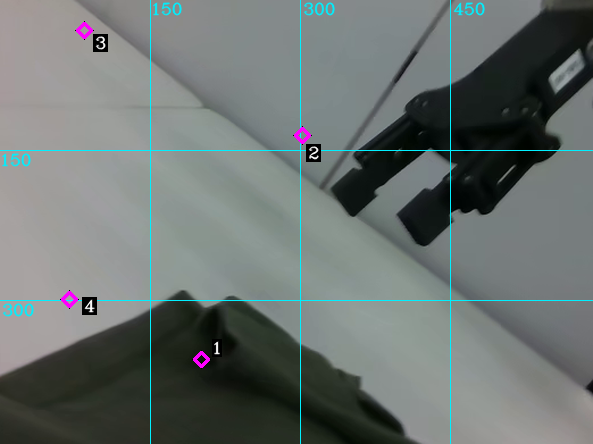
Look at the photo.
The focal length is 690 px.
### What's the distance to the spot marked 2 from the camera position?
about 857 mm

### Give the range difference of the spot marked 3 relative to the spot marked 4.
about 452 mm

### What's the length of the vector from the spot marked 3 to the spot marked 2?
about 294 mm

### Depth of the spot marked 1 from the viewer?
about 402 mm

